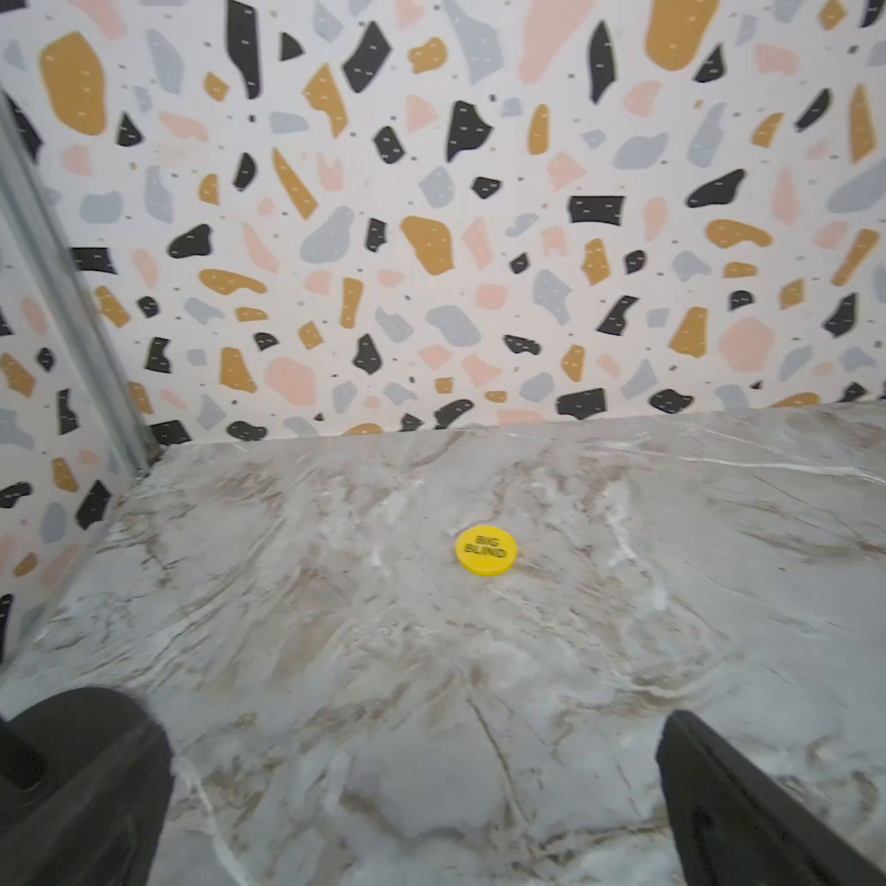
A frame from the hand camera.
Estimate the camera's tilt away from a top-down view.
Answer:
57°
